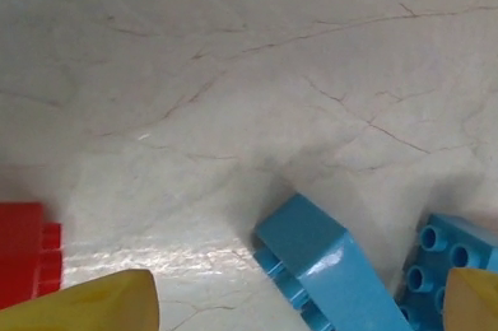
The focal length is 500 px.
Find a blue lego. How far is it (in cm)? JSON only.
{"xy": [310, 255], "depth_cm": 13.7}
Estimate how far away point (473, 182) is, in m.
0.199
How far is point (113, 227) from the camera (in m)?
0.140
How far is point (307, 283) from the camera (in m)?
0.134
